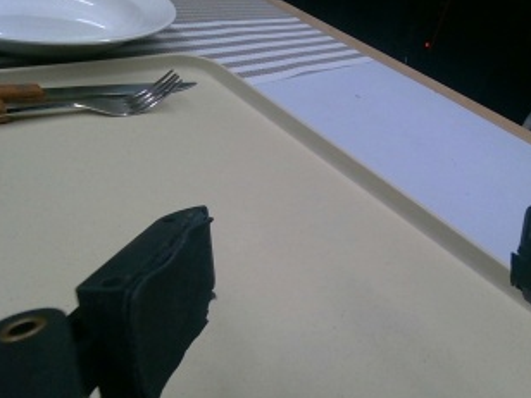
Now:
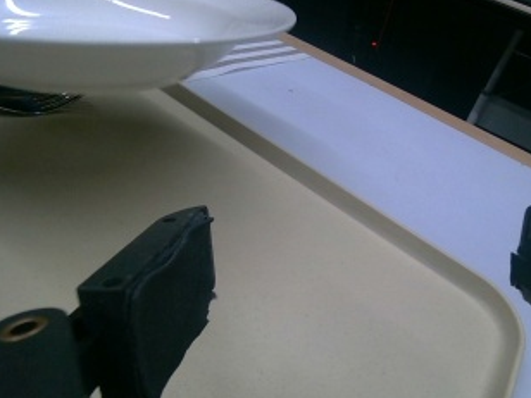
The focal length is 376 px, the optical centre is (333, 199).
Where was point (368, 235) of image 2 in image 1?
[440, 253]
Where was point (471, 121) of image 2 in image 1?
[527, 126]
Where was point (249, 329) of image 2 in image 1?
[326, 347]
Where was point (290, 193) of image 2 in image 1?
[360, 204]
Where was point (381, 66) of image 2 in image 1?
[434, 67]
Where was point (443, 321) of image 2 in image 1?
[524, 353]
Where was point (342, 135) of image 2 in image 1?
[409, 144]
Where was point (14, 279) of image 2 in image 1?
hidden
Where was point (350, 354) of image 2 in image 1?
[428, 382]
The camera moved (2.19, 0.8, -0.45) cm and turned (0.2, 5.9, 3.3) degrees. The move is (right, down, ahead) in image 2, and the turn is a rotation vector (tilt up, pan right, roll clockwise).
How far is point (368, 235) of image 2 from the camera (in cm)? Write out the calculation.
Match in image 1: (440, 253)
Lens distortion: small
With the camera's turn undone = (440, 253) rotated by (-0.2, -5.9, -3.3) degrees = (402, 248)
Parallax in x = 402 − 368 = 34 px
Pixels from centre = 402 − 333 = 69 px
Depth = (focal length × move right − pixels from centre × move ahead) / parallax = (376 × 2.19 − 69 × (-0.45)) / 34 = (823.44 − (-31.05)) / 34 = 854.49 / 34 = 25.1 cm
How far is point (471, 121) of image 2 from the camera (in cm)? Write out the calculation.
Match in image 1: (527, 126)
Lens distortion: small
With the camera's turn undone = (527, 126) rotated by (-0.2, -5.9, -3.3) degrees = (476, 121)
Parallax in x = 476 − 471 = 5 px, too small to triangulate
Depth ≈ 170.8 cm
